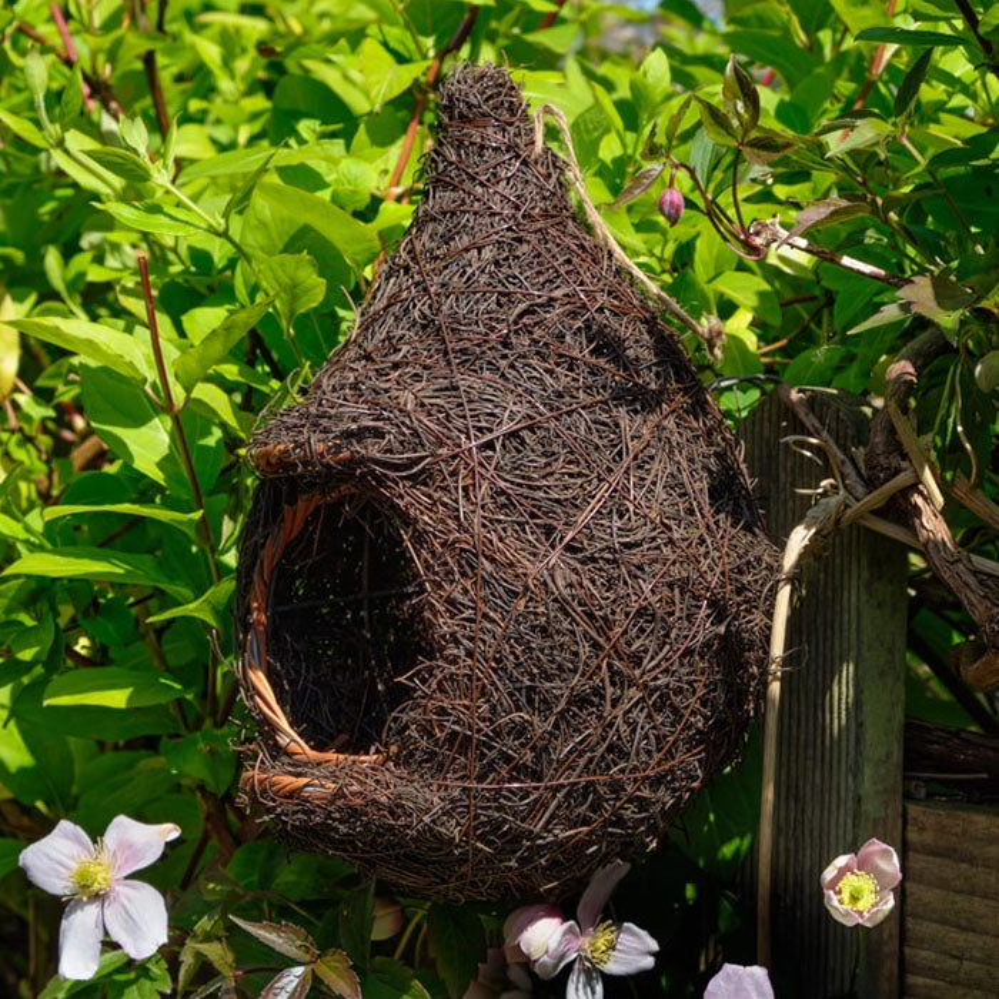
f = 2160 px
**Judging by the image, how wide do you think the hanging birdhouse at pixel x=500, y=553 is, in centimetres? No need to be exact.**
Approximately 21 cm.

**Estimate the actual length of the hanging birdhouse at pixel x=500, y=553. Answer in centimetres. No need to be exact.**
33 cm or so.

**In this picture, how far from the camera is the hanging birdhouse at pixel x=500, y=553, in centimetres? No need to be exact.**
Its depth is about 84 cm.

